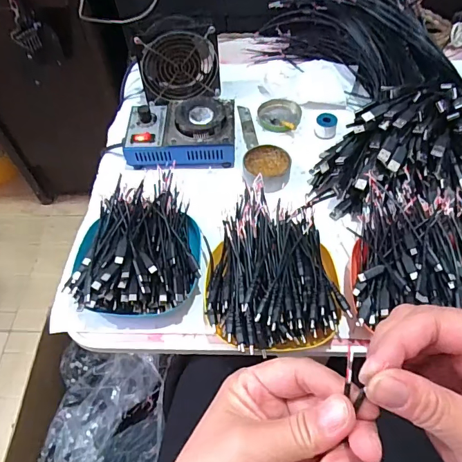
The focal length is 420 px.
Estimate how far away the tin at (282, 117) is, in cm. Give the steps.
Edges: (257, 115), (302, 115)
Actual span ≈ 6.9 cm
Span in pixels = 302 - 257 = 45 px
Depth = focal length · actual span / span in pixels = 420 · 6.9 / 45 = 64.4 cm
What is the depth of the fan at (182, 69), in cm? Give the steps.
Edges: (139, 71), (218, 59)
Actual span ≈ 12.0 cm
Span in pixels = √((218 - 139)² + (71 - 59)²) = 80 px
Depth = focal length · actual span / span in pixels = 420 · 12.0 / 80 = 63.0 cm
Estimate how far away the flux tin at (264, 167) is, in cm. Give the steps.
Edges: (242, 164), (291, 164)
Actual span ≈ 6.6 cm
Span in pixels = 291 - 242 = 49 px
Depth = focal length · actual span / span in pixels = 420 · 6.6 / 49 = 56.6 cm
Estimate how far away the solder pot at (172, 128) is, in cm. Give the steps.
Edges: (123, 140), (235, 138)
Actual span ≈ 15.7 cm
Span in pixels = √((235 - 123)² + (140 - 138)²) = 112 px
Depth = focal length · actual span / span in pixels = 420 · 15.7 / 112 = 58.9 cm
